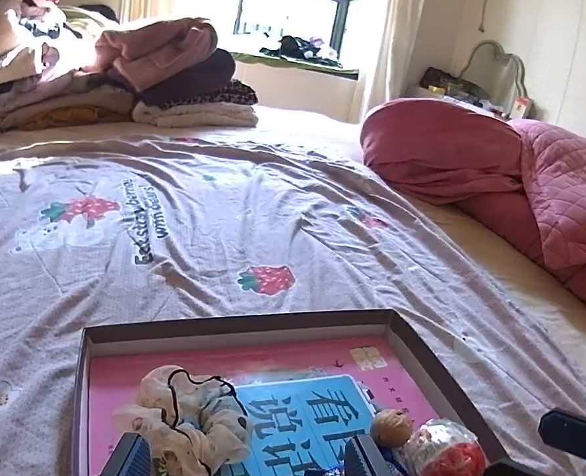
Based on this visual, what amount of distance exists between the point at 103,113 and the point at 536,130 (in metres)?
1.20

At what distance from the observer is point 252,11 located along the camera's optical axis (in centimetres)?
311.9

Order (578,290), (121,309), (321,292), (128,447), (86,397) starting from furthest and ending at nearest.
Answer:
(578,290) > (321,292) > (121,309) > (86,397) > (128,447)

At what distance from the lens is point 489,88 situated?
3079mm

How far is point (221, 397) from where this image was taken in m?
0.27

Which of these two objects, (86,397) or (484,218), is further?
(484,218)

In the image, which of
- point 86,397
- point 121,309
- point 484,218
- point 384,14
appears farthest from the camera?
point 384,14

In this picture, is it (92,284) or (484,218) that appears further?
(484,218)

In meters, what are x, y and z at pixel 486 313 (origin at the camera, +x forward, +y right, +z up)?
(0.507, 0.265, -0.090)

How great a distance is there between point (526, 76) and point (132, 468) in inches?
129.18

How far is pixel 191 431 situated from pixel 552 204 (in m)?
0.80

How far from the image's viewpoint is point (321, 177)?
32.84 inches

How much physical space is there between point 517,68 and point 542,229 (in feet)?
8.67

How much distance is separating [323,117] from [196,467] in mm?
1634

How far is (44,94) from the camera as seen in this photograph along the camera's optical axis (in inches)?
39.25

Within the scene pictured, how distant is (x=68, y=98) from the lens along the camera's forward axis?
3.415 feet

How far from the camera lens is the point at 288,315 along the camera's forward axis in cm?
37.2

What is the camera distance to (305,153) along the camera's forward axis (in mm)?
1008

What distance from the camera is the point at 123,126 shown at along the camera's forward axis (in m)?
1.07

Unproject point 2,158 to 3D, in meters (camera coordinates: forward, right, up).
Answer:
(0.694, -0.592, 0.207)

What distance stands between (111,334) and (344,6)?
12.369ft

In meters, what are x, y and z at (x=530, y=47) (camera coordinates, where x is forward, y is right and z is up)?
(2.416, 1.747, 1.519)
